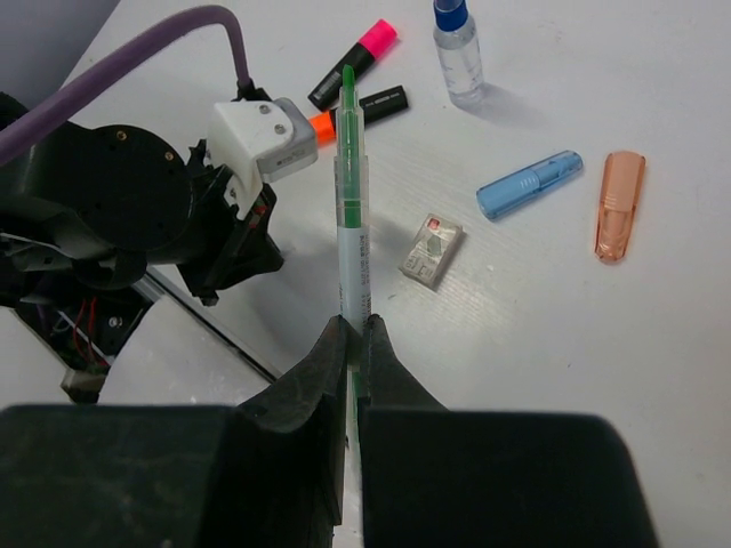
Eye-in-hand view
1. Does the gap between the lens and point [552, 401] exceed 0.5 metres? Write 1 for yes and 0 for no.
0
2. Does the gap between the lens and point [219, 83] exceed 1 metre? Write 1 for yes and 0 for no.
0
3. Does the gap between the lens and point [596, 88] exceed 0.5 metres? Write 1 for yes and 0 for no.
0
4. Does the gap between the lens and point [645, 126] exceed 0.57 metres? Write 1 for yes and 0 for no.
0
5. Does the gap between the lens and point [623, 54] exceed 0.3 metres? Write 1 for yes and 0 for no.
1
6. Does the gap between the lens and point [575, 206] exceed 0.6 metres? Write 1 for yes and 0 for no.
0
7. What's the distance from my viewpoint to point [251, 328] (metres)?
0.410 metres.
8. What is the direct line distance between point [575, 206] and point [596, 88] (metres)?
0.104 metres.
